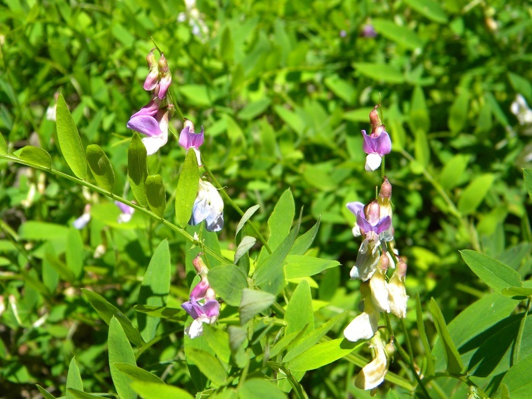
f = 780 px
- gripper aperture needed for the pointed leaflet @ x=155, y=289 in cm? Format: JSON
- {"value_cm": 1.1}
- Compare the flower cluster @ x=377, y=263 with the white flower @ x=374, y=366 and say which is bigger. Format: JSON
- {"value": "flower cluster"}
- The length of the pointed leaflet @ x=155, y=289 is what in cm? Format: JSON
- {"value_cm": 3.9}
